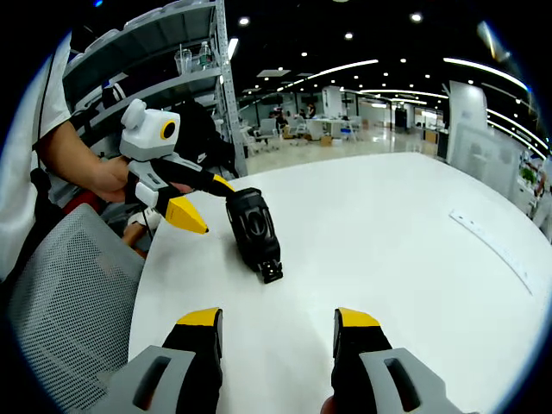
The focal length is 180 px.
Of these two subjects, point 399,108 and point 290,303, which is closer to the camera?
point 290,303

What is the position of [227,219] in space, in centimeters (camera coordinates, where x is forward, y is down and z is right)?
(34.3, 0.2, -9.9)

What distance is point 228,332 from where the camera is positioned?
0.152m

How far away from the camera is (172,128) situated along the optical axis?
0.189m

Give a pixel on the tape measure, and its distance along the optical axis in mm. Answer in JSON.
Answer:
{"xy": [254, 226], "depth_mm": 204}

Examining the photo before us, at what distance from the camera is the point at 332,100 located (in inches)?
182.97

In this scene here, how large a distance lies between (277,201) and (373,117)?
5.993m

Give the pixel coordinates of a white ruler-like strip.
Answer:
(496, 246)

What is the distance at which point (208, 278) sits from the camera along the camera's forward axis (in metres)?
0.218

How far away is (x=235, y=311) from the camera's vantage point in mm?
173

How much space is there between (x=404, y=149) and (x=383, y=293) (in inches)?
185.56

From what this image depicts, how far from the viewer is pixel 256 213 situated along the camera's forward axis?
0.675 ft

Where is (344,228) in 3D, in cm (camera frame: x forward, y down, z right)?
(27.1, 1.5, 10.2)

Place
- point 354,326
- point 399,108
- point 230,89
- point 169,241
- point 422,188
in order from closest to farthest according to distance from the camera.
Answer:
point 354,326 < point 169,241 < point 422,188 < point 230,89 < point 399,108

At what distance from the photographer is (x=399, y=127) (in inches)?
170.63

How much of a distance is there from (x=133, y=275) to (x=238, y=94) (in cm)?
613.1

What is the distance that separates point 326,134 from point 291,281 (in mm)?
4914

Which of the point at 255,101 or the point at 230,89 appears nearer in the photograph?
the point at 230,89

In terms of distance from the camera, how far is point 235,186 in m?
0.495
